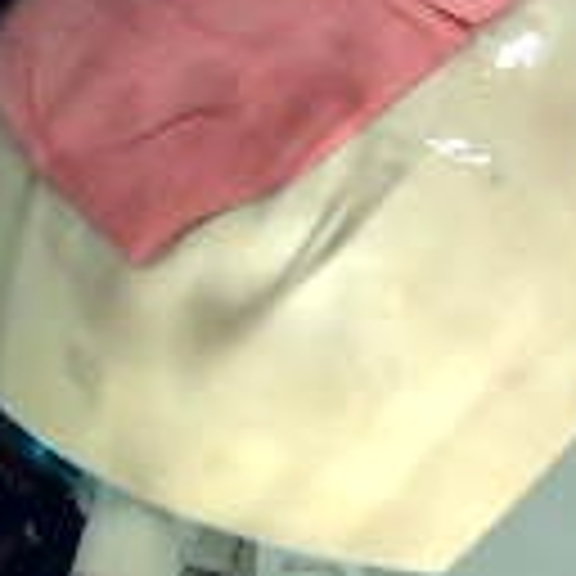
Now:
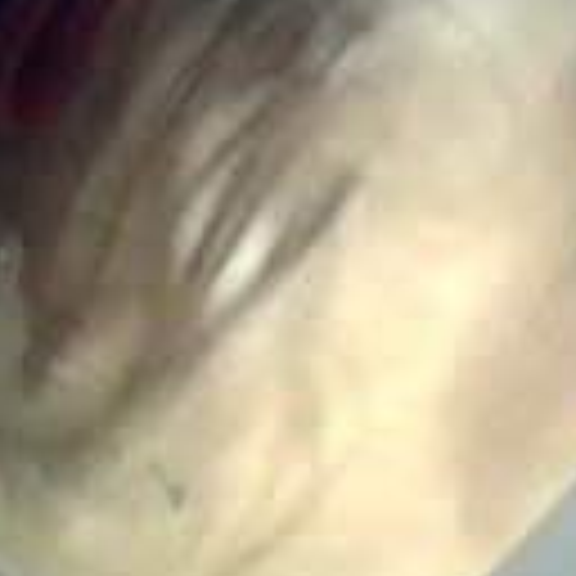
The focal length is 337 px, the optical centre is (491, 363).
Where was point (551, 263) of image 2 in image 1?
out of view
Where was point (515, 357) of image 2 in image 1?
out of view
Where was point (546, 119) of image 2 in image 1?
out of view
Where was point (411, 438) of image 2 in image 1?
out of view
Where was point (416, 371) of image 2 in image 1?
out of view
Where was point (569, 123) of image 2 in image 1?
out of view
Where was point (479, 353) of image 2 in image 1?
out of view
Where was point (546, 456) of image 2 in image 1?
out of view
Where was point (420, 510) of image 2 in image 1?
out of view
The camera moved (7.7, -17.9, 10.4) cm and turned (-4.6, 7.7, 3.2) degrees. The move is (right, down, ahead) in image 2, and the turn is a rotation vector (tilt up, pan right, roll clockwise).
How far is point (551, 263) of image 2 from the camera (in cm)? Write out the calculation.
Match in image 1: out of view, so can't triangulate
Depth ~ 13.4 cm
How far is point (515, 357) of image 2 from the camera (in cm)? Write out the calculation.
Match in image 1: out of view, so can't triangulate
Depth ~ 15.0 cm
